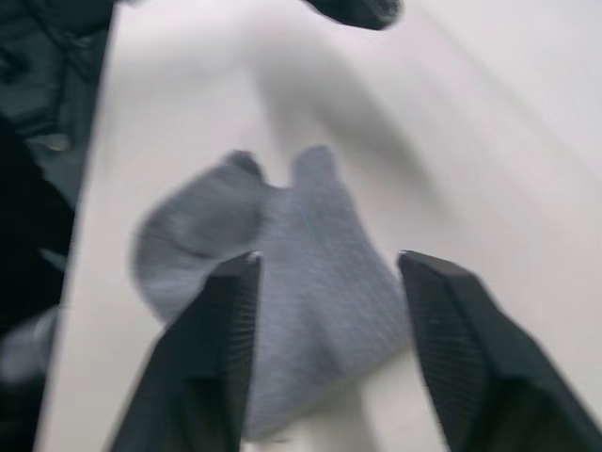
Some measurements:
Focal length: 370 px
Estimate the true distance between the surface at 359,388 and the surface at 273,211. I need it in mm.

About 80 mm.

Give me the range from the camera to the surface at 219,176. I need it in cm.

Approximately 17.4 cm.

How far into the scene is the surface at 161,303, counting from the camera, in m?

Estimated at 0.144 m.

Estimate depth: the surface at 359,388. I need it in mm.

Around 138 mm.

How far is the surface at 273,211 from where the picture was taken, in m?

Around 0.163 m.

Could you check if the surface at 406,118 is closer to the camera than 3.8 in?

No.

